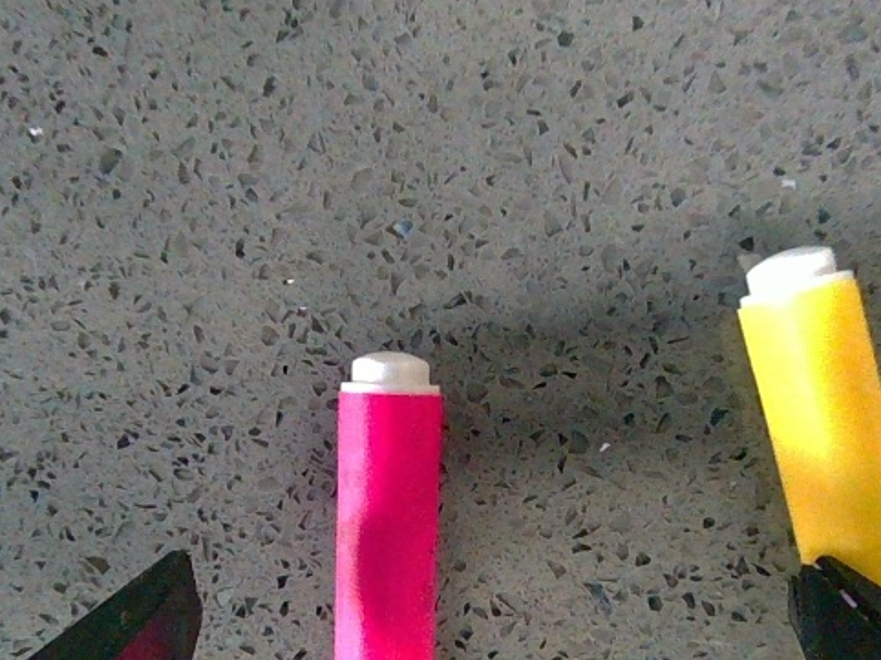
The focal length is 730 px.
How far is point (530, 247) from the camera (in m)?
0.110
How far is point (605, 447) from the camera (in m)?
0.110
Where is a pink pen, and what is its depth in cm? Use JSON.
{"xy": [392, 404], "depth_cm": 10.3}
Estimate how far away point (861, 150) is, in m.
0.103
